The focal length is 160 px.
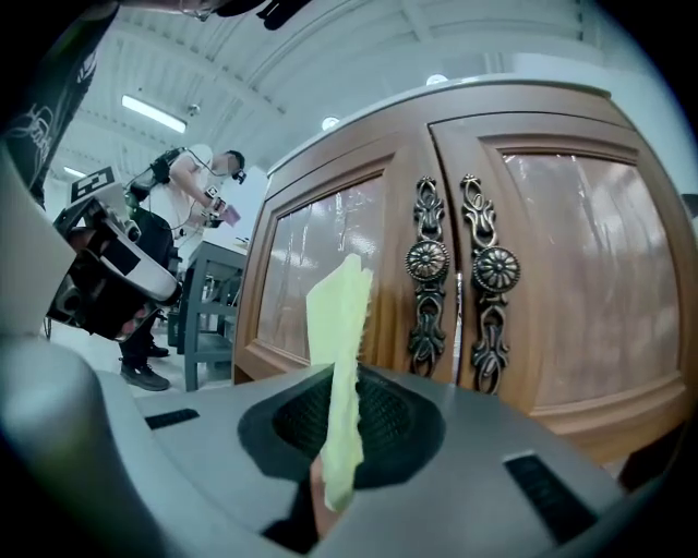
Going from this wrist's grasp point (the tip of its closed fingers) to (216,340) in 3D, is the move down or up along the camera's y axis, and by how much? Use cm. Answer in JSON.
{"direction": "down", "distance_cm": 35.1}

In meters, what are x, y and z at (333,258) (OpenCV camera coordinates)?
(-0.014, -0.021, 0.146)

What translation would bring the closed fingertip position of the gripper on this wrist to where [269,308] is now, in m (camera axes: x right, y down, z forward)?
(-0.088, -0.021, 0.079)

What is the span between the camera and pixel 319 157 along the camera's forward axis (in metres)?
0.192

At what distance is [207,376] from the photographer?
0.717 meters

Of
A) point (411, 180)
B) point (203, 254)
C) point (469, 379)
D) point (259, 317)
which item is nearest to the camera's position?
point (469, 379)

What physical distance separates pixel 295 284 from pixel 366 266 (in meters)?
0.084

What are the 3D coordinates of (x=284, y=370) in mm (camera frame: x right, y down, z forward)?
(-64, 88, 147)

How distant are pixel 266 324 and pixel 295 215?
143 mm

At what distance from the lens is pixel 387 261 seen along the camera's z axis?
4.43 inches

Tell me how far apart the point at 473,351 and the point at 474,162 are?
0.126 m

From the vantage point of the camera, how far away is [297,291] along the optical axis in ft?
0.538

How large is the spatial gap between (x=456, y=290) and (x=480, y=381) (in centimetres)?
5.1

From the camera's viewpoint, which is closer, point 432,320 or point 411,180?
point 432,320

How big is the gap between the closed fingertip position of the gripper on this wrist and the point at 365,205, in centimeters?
12.7

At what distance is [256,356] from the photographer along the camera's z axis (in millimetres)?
176

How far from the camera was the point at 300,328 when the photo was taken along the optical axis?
151 millimetres

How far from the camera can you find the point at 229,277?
0.953 metres

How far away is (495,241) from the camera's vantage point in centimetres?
7.2

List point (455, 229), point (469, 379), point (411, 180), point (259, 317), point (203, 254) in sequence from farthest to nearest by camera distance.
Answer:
point (203, 254), point (259, 317), point (411, 180), point (455, 229), point (469, 379)

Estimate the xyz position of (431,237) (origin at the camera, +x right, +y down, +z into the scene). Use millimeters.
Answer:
(52, -28, 94)

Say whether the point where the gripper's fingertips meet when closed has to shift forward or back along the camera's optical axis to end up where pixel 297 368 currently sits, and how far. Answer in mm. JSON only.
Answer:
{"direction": "forward", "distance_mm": 34}

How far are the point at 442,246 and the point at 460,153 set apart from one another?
8.4 centimetres

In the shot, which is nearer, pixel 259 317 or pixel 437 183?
pixel 437 183

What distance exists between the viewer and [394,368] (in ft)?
0.304

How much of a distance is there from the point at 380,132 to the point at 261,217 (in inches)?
8.67
